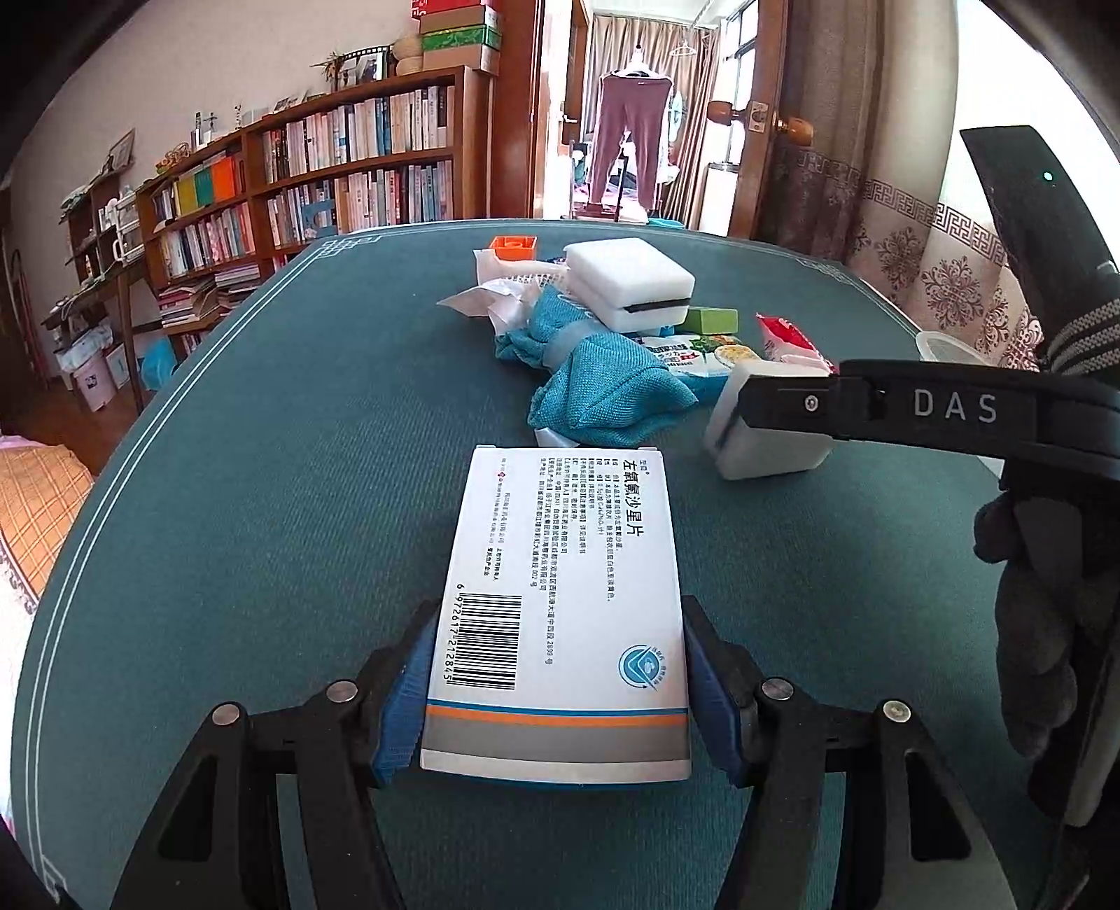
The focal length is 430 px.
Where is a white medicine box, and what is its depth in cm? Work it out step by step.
Pixel: (561, 589)
Edges: (438, 614), (683, 617)
Apparent size = √((683 - 438)² + (617 - 614)²) = 245 px
Physical size ≈ 6.3 cm
Depth = focal length · physical size / apparent size = 430 · 6.3 / 245 = 11.1 cm
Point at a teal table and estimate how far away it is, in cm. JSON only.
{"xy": [281, 491], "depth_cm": 16.6}
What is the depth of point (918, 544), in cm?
16.1
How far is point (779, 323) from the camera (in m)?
0.228
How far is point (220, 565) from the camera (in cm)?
13.7
